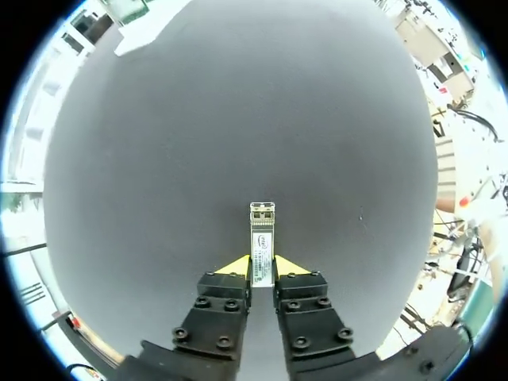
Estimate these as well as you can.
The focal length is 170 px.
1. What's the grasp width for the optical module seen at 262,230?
1.4cm
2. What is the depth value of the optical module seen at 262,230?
10.1cm
